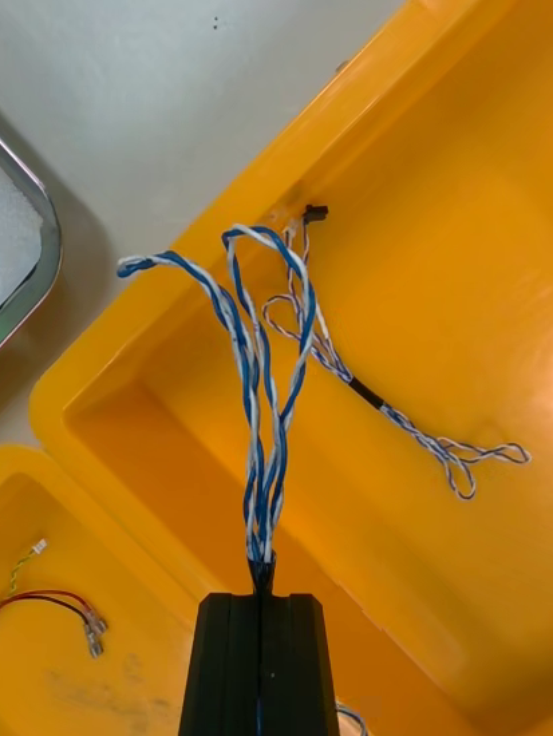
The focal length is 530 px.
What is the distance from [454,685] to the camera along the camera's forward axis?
0.305m

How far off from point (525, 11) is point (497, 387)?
15.7 centimetres

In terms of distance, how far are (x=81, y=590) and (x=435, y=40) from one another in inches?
13.09

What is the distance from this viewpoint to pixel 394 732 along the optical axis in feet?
0.832

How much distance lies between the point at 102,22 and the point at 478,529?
11.89 inches

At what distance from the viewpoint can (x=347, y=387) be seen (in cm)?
26.0

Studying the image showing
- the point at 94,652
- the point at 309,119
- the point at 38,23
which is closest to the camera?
the point at 309,119

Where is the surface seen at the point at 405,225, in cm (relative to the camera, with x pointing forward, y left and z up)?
(23.5, -5.7, 6.4)

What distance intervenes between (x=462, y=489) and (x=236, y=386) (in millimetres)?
124

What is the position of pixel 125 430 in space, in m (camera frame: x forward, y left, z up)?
(0.245, 0.070, -0.029)

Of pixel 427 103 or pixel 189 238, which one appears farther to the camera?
pixel 427 103

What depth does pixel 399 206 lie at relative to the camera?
23.3 cm

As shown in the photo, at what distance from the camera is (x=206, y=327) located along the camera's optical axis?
10.33 inches

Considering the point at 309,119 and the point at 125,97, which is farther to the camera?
the point at 125,97

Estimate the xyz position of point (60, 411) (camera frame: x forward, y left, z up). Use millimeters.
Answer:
(214, 88, -18)

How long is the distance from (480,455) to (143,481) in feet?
0.525

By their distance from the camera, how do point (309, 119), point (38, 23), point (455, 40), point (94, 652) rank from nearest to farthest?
point (309, 119)
point (455, 40)
point (38, 23)
point (94, 652)

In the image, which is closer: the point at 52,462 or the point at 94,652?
the point at 52,462

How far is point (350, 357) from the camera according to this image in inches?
10.07

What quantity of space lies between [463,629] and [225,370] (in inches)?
7.59

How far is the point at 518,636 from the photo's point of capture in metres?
0.289

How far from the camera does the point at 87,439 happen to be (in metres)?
0.222

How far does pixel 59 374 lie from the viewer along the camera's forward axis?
0.209 m
